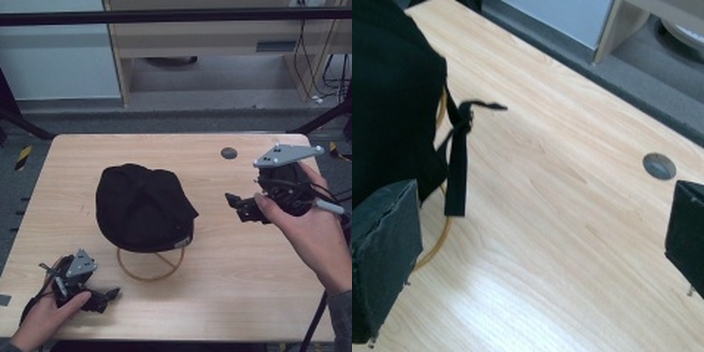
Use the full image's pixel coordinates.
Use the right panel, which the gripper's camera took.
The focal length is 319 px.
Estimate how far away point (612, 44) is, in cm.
162.9
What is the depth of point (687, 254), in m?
0.085
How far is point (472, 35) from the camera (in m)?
0.595
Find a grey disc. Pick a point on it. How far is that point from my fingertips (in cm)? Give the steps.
Where the fingertips would meet: pixel (540, 200), depth: about 11.2 cm
Grey disc: pixel (659, 166), depth: about 46.0 cm
Forward = object depth - fingertip depth = 46.0 - 11.2 = 34.8 cm
Right of the fingertips: about 20.0 cm
Down from the fingertips: about -2.3 cm
Straight-line distance = sqrt(forward^2 + right^2 + down^2) = sqrt(34.8^2 + 20.0^2 + (-2.3)^2) = 40.2 cm
